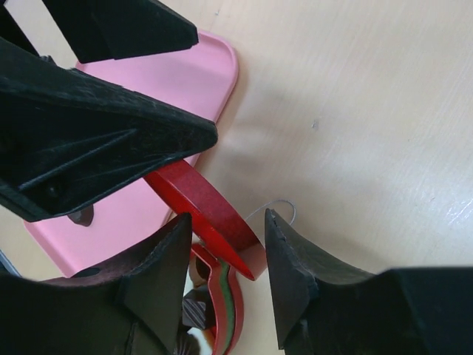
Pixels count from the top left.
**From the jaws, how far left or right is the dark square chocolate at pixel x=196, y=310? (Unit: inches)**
left 1.1 in

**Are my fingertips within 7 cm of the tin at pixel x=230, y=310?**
no

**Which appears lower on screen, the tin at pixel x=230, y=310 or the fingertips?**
the tin at pixel x=230, y=310

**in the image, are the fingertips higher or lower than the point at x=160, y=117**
lower

